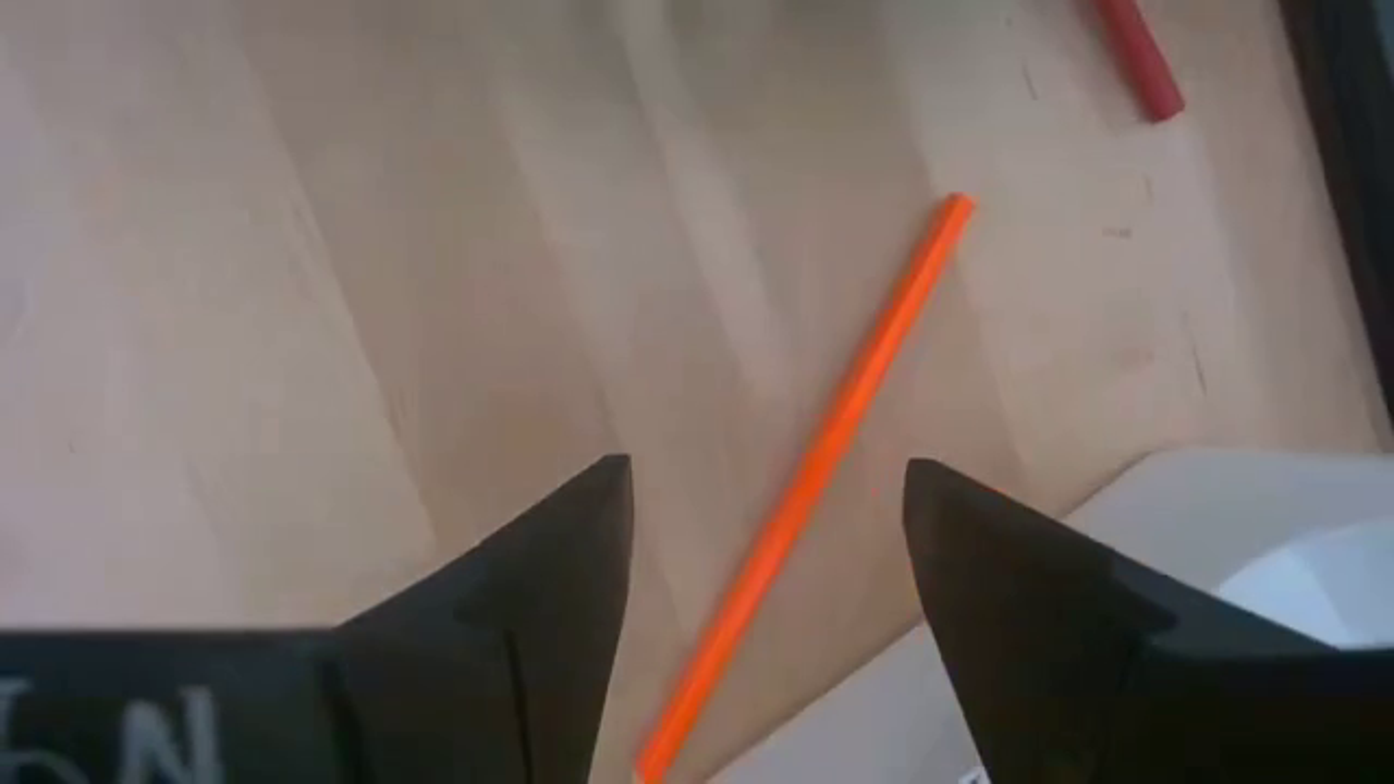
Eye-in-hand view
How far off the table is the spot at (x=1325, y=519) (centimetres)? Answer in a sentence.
Its height is 5.8 cm.
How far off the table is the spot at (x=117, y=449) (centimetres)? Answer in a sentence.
It's 0.0 cm up.
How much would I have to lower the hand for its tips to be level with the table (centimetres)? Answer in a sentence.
I'd estimate 6.3 cm.
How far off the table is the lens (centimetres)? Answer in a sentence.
The camera is at 17.0 cm.
